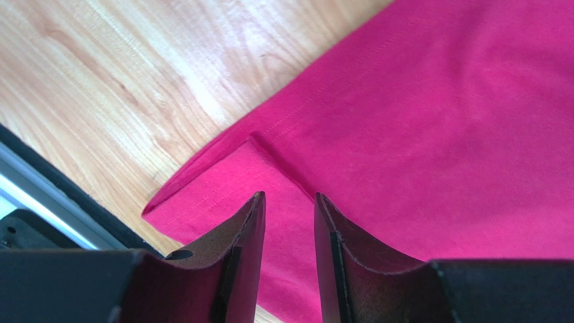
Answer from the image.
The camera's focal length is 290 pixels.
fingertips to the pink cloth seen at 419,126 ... 8.9 cm
